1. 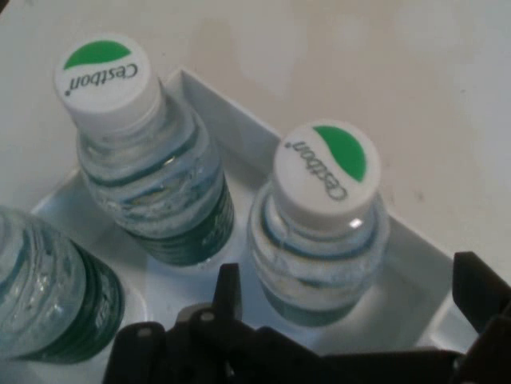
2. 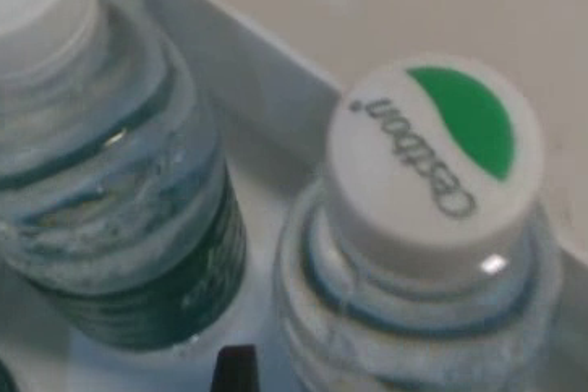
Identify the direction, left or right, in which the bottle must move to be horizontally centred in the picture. right
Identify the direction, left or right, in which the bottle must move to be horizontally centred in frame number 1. right
